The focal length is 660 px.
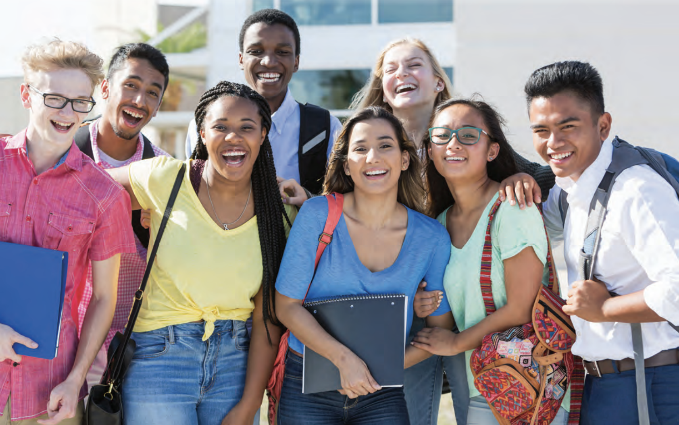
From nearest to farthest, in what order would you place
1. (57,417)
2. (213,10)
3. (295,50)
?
(57,417), (295,50), (213,10)

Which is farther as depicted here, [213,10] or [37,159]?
[213,10]

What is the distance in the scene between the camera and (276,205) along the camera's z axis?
3531 mm

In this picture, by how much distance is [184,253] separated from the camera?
324cm

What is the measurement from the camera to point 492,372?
3.23 meters

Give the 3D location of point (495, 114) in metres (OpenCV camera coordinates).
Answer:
(0.89, -0.56, 3.77)

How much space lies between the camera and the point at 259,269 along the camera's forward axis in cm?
334

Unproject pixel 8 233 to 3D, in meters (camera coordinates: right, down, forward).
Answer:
(-1.45, 0.09, 2.88)

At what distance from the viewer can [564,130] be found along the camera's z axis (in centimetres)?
335

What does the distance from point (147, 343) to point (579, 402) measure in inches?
86.0

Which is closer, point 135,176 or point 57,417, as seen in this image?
point 57,417

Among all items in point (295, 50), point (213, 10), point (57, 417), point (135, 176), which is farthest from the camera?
point (213, 10)

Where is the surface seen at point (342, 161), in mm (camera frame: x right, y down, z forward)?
(19, -287, 3680)

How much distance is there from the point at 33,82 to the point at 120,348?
4.24 ft

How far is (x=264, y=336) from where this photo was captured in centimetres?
337

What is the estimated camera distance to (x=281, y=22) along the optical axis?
468cm

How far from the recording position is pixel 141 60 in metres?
4.47

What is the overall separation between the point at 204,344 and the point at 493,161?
6.24ft

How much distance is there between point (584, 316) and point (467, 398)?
83cm

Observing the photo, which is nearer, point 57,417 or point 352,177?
point 57,417

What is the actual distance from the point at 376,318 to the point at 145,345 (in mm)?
1137

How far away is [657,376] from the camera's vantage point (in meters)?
3.03

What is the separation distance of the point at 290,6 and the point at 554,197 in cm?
1302
